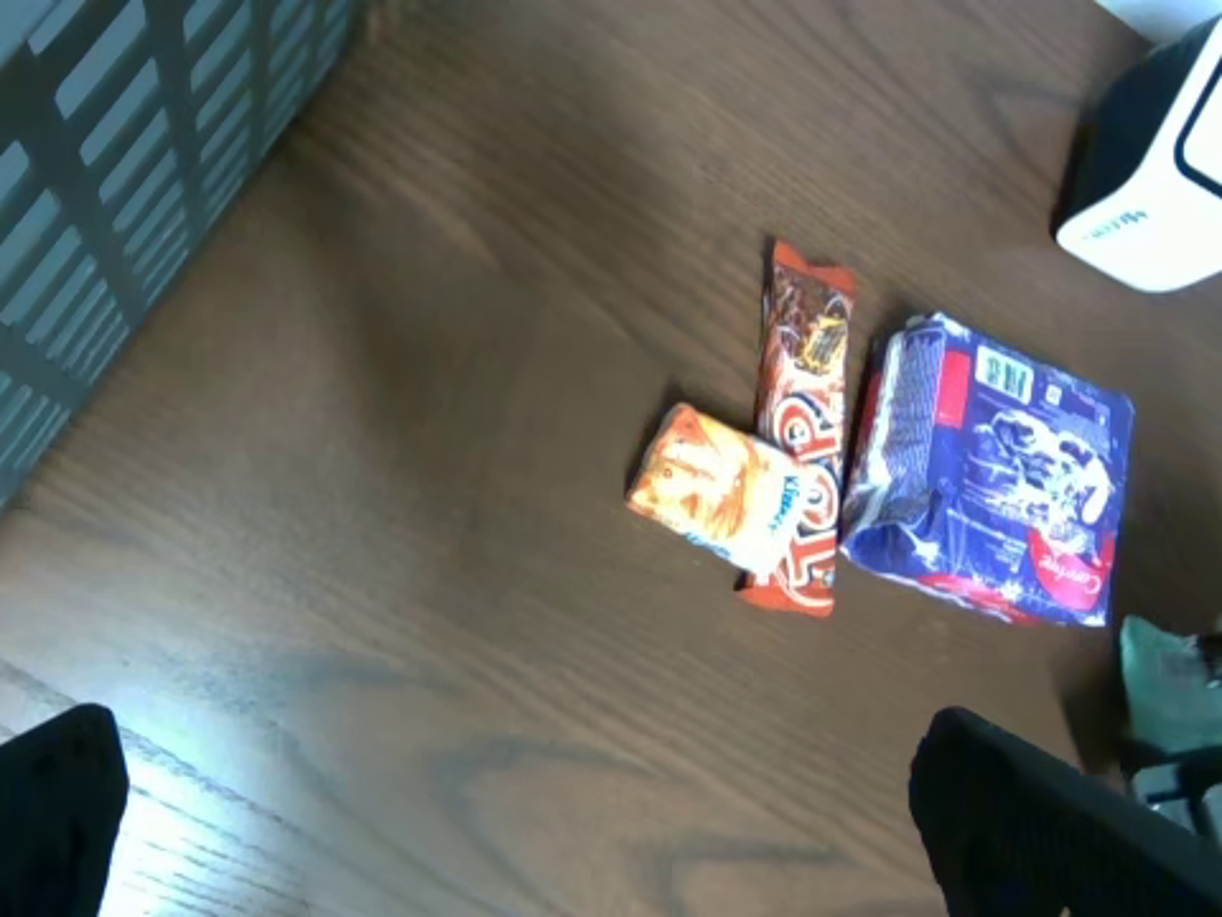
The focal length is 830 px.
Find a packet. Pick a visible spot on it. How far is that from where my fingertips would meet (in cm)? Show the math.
Where the fingertips would meet: pixel (507, 754), depth ≈ 9.5 cm
Packet: pixel (805, 291), depth ≈ 40.8 cm
Forward = object depth - fingertip depth = 40.8 - 9.5 = 31.3 cm
Right of the fingertips ≈ 14.5 cm
Down from the fingertips ≈ -11.8 cm
Distance = √(forward² + right² + down²) = √(31.3² + 14.5² + (-11.8)²) = 36.5 cm
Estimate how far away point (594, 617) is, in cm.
38.5
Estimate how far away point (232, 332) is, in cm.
35.4
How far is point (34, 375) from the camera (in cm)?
24.8
